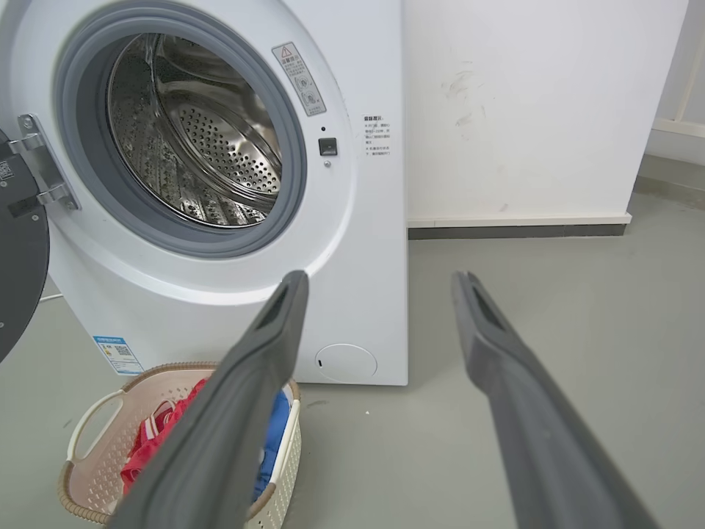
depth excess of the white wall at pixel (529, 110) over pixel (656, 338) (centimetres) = 17.5
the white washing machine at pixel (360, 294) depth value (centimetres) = 57.6
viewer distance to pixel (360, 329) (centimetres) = 62.3
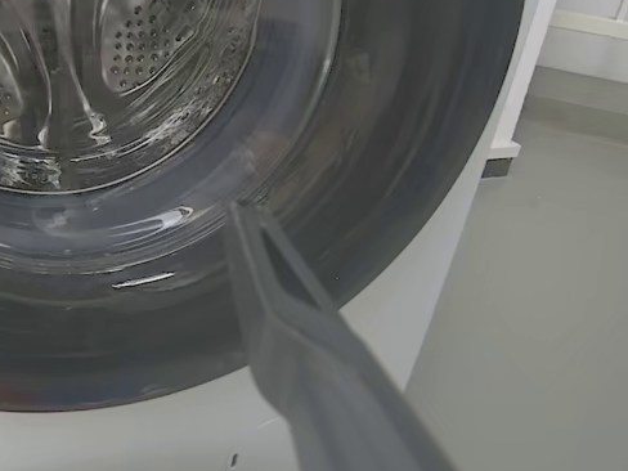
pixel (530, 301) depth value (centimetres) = 109.0
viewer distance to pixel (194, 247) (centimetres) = 42.8
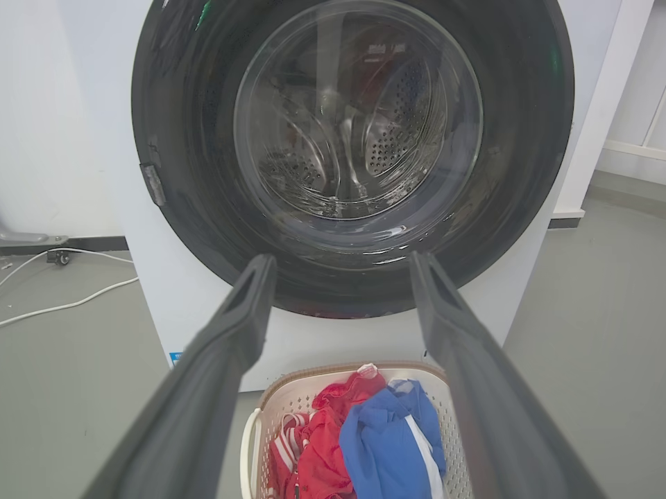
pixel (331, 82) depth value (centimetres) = 40.8
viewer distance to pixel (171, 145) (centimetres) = 37.6
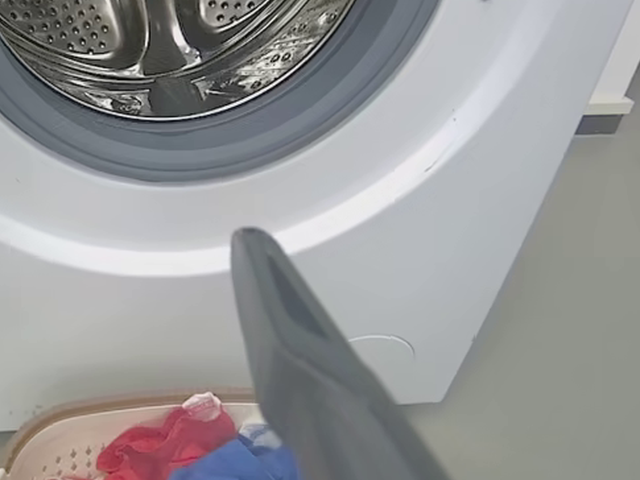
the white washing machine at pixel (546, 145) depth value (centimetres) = 56.7
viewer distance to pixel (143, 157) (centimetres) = 48.1
